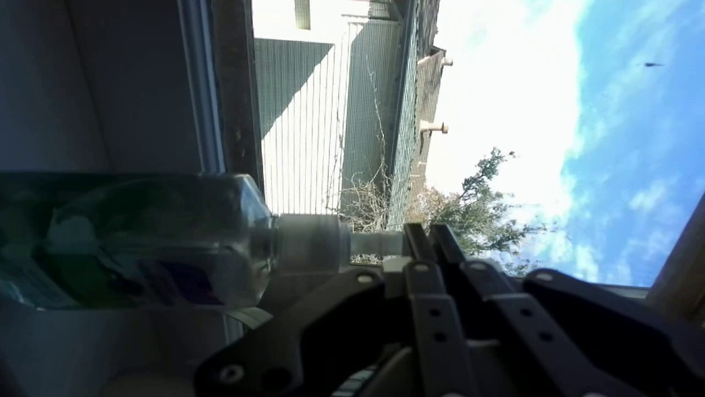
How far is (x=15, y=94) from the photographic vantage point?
17.6cm

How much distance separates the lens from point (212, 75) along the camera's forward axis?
0.24m

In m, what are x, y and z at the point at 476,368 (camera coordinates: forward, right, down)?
(0.087, 0.026, 0.036)

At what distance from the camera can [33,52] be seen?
18.3cm

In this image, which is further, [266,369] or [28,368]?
[28,368]

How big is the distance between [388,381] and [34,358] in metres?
0.20

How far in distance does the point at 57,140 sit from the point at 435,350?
0.700 feet

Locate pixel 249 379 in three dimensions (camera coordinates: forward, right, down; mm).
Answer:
(83, -22, 36)

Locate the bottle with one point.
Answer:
[138, 242]

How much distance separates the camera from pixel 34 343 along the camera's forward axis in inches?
7.81

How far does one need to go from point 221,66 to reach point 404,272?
0.615 feet

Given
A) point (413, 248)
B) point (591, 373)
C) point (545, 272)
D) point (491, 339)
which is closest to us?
point (591, 373)

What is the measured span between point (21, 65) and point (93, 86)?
0.142 ft

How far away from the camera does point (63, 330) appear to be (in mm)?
218

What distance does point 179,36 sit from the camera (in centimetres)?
20.8

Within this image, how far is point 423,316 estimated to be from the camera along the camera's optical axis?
95 millimetres

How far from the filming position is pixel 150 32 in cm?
20.7

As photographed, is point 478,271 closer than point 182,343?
Yes
